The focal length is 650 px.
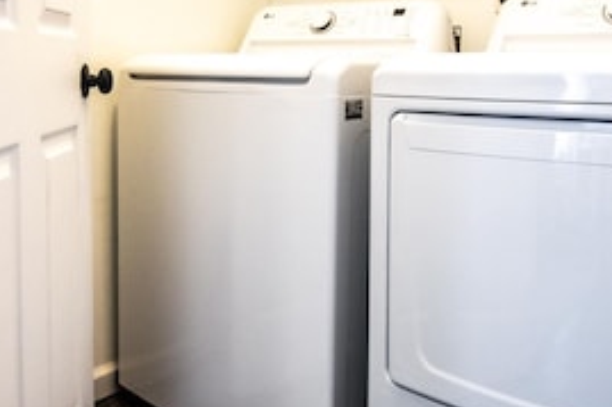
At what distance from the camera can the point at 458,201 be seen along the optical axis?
1.29m

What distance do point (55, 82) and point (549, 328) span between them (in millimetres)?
952

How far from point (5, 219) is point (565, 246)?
3.00ft

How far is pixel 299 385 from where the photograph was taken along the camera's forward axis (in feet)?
5.05

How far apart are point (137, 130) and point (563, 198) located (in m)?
1.03

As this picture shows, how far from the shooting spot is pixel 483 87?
122 centimetres

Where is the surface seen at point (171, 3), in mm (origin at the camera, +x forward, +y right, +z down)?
(1928, -419, -626)

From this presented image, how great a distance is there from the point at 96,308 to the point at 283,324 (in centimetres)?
65

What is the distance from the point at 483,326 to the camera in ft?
4.26

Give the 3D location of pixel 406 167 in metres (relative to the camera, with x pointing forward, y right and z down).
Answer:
(1.34, 0.18, -0.08)

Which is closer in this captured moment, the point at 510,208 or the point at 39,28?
the point at 39,28

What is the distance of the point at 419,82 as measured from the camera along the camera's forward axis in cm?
129

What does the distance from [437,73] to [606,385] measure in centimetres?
58

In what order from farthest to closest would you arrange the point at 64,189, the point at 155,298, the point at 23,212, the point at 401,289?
the point at 155,298 → the point at 401,289 → the point at 64,189 → the point at 23,212

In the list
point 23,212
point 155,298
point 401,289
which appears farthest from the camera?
point 155,298

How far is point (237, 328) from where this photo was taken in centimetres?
160

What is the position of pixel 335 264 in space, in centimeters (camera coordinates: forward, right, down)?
(147, 5, 13)

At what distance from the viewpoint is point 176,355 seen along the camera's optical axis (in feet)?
5.67

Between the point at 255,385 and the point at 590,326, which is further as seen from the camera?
the point at 255,385

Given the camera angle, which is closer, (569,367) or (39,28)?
(39,28)

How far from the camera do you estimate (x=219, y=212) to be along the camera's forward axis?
159cm

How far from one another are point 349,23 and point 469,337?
3.29ft

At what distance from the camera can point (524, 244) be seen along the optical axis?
49.0 inches
